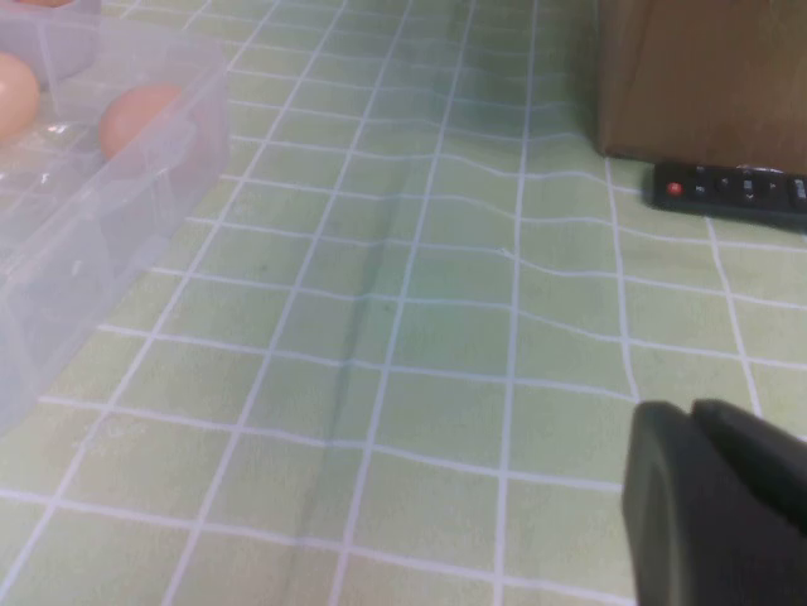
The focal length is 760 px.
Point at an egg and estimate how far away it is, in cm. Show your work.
Location: (141, 104)
Edge pixels: (99, 142), (161, 83)
Size in the image = √((161 − 99)² + (142 − 83)²) = 86 px
Real size ≈ 4.1 cm
Depth = focal length × real size ÷ size in the image = 760 × 4.1 ÷ 86 = 36.2 cm
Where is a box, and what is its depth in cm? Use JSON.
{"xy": [704, 76], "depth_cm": 37.5}
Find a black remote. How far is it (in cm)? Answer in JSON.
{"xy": [754, 195], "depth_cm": 38.1}
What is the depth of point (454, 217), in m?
0.370
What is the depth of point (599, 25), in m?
0.541
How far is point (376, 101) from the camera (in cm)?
45.5
